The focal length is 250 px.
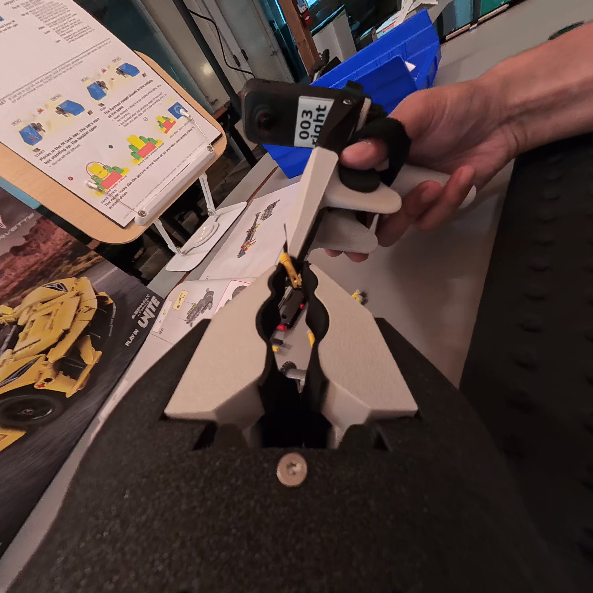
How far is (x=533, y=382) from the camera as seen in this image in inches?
4.80

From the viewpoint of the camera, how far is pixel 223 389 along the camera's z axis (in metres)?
0.069

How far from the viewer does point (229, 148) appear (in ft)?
13.669

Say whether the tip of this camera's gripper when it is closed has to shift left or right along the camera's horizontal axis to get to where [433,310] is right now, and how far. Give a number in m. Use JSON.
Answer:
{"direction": "right", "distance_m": 0.107}

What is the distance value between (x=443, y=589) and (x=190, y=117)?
0.655 metres

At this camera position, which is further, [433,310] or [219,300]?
[219,300]

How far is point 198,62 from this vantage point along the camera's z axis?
3737 mm

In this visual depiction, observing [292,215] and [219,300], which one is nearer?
[292,215]

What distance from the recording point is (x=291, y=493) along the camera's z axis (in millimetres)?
47

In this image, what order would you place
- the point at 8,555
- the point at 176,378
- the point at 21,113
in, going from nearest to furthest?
the point at 176,378
the point at 8,555
the point at 21,113

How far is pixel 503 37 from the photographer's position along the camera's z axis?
0.427 meters

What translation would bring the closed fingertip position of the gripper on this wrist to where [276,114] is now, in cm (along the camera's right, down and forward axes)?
(-1.7, -13.8, 5.7)

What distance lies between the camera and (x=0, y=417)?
0.959 ft

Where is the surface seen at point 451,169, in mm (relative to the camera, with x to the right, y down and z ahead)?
(121, -100, 195)

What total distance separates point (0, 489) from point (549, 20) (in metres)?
0.972

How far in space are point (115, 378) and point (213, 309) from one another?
0.658ft

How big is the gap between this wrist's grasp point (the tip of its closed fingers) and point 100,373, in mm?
390

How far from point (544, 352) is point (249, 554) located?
160 millimetres

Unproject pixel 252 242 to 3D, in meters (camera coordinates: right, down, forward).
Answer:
(-0.077, -0.096, 0.440)

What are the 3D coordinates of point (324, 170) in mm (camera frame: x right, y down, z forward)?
(16, -69, 137)

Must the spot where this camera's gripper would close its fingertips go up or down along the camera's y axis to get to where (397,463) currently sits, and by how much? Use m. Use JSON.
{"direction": "down", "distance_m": 0.049}

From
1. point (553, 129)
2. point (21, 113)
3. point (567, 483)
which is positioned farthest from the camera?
point (21, 113)

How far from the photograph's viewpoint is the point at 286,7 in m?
3.236

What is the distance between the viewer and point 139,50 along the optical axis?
10.788ft

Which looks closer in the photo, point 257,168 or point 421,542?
point 421,542

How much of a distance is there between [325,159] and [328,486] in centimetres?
14.4

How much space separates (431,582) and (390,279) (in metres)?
0.217
